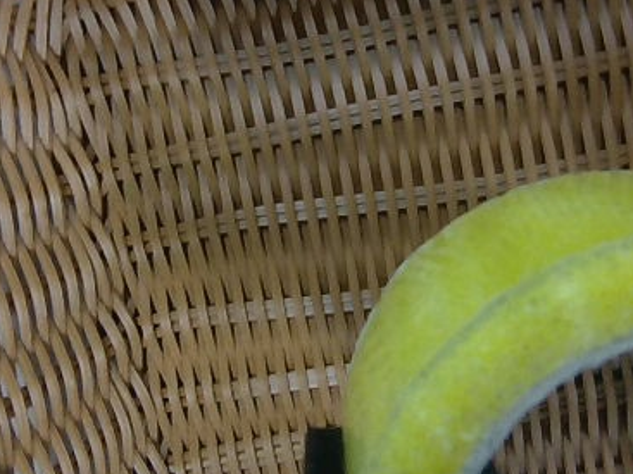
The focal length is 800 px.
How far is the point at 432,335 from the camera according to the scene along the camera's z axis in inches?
5.14

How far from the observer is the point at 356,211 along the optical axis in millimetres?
237

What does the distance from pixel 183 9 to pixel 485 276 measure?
0.137 meters

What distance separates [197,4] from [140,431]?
0.133 m

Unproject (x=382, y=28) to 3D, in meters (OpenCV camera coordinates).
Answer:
(0.019, -0.060, 0.225)

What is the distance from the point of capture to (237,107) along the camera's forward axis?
0.762 feet

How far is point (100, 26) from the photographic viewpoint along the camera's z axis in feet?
0.754

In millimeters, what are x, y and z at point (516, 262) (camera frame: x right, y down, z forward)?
(32, 4, 128)

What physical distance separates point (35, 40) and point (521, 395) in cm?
17.1

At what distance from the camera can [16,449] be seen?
22.6 cm

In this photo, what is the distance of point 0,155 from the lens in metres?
0.219

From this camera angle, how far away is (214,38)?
229 mm

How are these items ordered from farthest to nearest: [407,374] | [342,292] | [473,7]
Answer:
[342,292] > [473,7] > [407,374]

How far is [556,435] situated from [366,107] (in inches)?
4.70

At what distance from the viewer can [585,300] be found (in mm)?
118

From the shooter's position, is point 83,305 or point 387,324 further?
point 83,305

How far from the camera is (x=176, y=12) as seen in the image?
0.228m

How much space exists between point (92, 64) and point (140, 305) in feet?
0.244

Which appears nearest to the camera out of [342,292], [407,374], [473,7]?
[407,374]

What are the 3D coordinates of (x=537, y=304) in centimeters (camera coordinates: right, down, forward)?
(3.3, 1.0, 12.0)

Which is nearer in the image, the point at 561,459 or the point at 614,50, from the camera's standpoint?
the point at 614,50

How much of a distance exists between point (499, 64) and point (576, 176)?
3.19 inches

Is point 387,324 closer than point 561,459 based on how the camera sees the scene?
Yes
